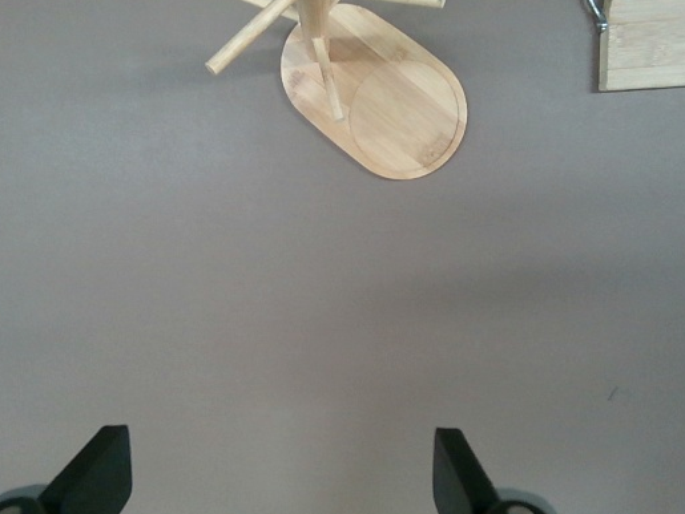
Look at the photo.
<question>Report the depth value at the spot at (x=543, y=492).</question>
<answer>About 667 mm.</answer>
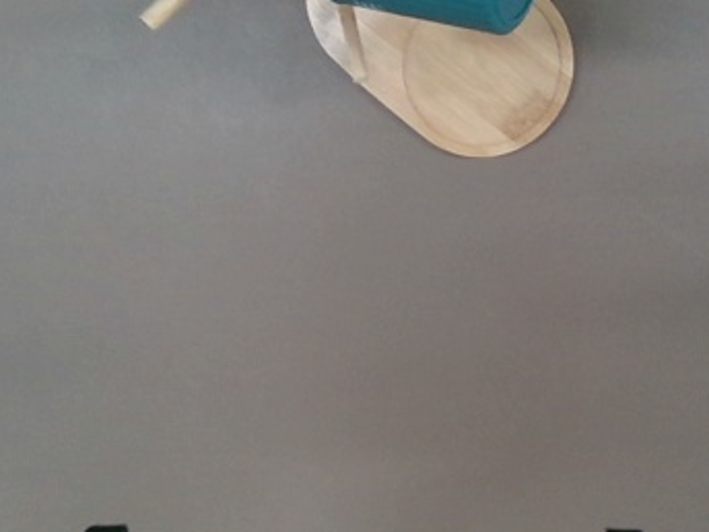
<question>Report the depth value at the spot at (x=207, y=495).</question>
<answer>About 715 mm.</answer>
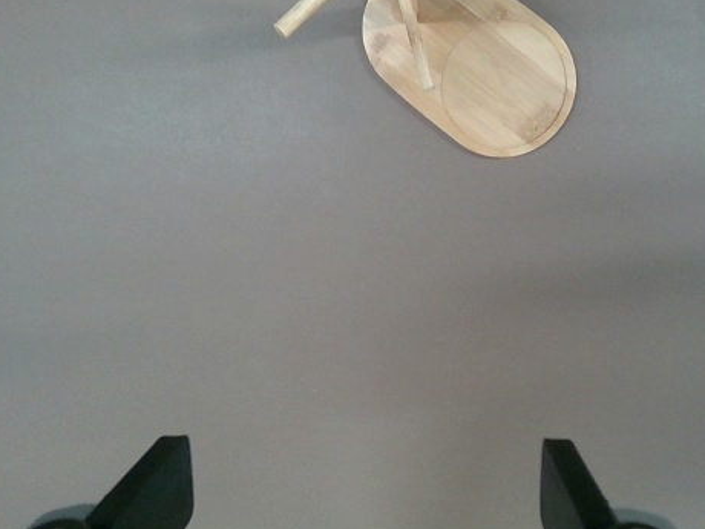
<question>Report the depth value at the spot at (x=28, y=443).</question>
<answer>About 689 mm.</answer>
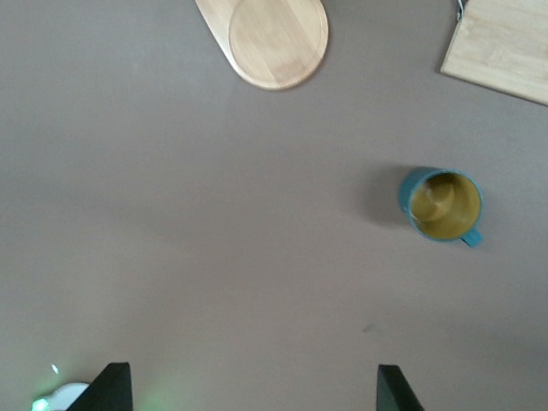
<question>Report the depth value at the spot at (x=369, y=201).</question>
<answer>About 572 mm.</answer>
